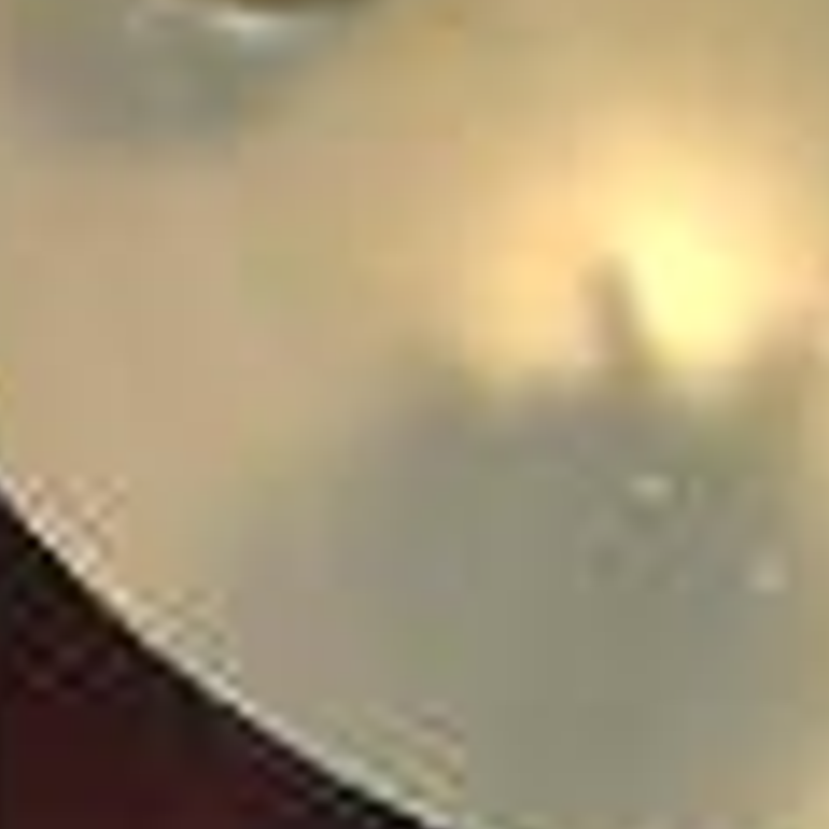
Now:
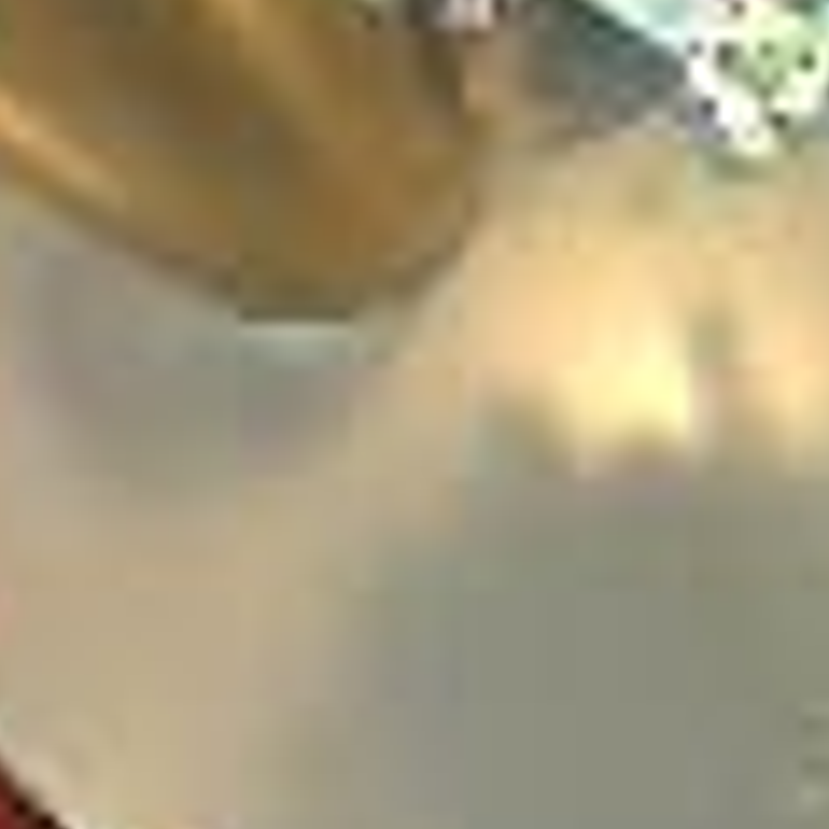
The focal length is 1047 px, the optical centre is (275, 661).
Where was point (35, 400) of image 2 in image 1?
[13, 70]
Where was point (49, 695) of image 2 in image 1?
out of view
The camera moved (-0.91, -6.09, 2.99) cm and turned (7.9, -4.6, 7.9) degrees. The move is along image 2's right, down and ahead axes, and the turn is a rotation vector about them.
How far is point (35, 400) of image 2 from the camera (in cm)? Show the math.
Same point in image 1: (13, 70)
Lens distortion: too large to triangulate
Depth by eye ≈ 33.2 cm
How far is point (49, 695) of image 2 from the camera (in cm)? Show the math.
Same point in image 1: out of view, so can't triangulate
Depth by eye ≈ 33.9 cm
